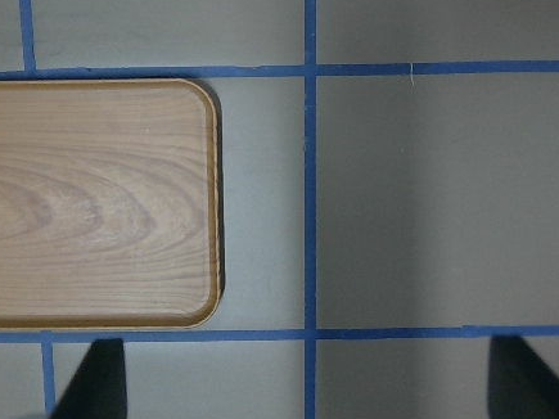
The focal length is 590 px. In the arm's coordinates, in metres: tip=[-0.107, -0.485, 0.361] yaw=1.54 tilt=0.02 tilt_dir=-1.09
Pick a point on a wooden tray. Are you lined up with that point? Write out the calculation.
Wooden tray: at (35, 205)
Going straight down, the gripper lands at: (277, 155)
Offset right in the picture ≈ -0.215 m
Offset up in the picture ≈ -0.043 m
Picture right, in the arm's axes = (cos(yaw), sin(yaw)) = (cos(1.54), sin(1.54)) = (0.031, 1.000)
Picture up, in the arm's axes = (-sin(yaw), cos(yaw)) = (-1.000, 0.031)
Move = offset right · picture right + offset up · picture up = -0.215 · (0.031, 1.000) + (-0.043) · (-1.000, 0.031) = (0.036, -0.216) m
Target = tip + move = (-0.107, -0.485) + (0.036, -0.216) = (-0.071, -0.701) m
Distance to move = √(0.036² + (-0.216)²) = 0.219 m
Lined up (within 0.02 m)? 0.219 ≥ 0.02, so no
